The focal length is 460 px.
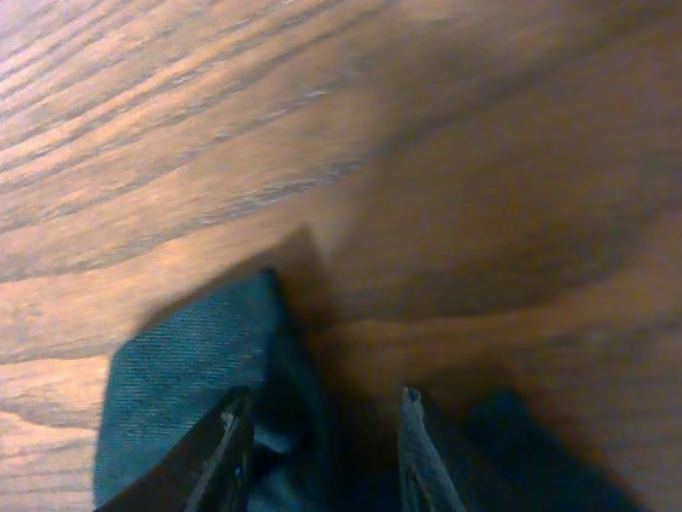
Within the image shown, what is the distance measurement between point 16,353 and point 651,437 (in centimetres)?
16.5

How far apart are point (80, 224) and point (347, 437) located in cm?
9.1

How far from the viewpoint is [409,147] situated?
94mm

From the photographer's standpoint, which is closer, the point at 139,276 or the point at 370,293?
the point at 370,293

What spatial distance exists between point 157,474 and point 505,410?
0.06 meters

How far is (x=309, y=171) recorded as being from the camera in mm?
102

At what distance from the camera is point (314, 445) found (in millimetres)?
100

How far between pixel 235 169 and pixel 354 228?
0.03 meters

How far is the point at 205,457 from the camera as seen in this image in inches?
2.55

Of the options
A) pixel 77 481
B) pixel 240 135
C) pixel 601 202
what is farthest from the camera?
pixel 77 481

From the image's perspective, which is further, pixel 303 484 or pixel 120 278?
pixel 120 278

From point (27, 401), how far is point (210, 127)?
10.4cm

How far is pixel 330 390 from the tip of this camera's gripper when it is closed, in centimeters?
1.0

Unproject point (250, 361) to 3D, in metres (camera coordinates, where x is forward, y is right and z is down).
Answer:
(0.104, -0.020, 0.024)

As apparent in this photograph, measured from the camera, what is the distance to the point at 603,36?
3.21 inches

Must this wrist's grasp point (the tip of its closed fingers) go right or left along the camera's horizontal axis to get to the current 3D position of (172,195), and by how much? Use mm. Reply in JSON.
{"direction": "left", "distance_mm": 39}

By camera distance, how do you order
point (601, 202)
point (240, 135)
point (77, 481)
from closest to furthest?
point (601, 202) < point (240, 135) < point (77, 481)

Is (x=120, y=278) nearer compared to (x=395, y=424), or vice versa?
(x=395, y=424)

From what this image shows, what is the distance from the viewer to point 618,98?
81 millimetres

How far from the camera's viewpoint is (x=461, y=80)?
9.0 centimetres

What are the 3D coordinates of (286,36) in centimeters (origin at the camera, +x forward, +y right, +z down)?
(10.1, -1.2, -4.9)

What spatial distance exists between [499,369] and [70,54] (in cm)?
13.4

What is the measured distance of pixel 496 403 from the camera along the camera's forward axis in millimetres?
91

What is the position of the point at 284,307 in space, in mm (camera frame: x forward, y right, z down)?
(104, -13, 12)

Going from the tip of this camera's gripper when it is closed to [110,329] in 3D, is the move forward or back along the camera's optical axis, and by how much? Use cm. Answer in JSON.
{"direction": "forward", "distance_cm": 2.9}

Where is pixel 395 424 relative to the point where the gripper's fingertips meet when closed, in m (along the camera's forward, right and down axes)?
(0.004, 0.015, 0.002)

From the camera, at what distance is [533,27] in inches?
3.34
